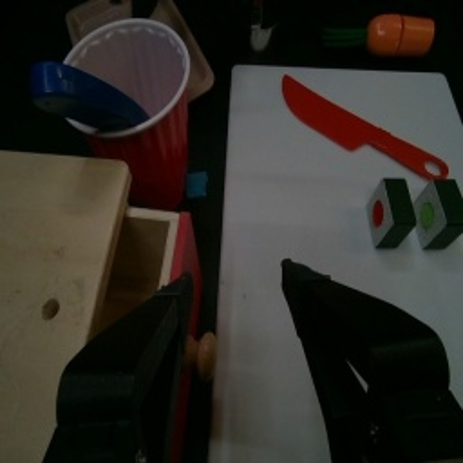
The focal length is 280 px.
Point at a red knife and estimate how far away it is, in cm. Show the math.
Position in the image: (344, 123)
Edge pixels: (351, 150), (367, 121)
Size in the image = sqrt((367 - 351)^2 + (150 - 121)^2) = 33 px
Real size ≈ 3.2 cm
Distance = focal length * real size / size in the image = 280 * 3.2 / 33 = 27.2 cm
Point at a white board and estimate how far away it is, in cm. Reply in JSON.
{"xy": [299, 217], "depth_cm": 24.9}
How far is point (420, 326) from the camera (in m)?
0.08
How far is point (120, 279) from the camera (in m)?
0.21
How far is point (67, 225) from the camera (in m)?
0.14
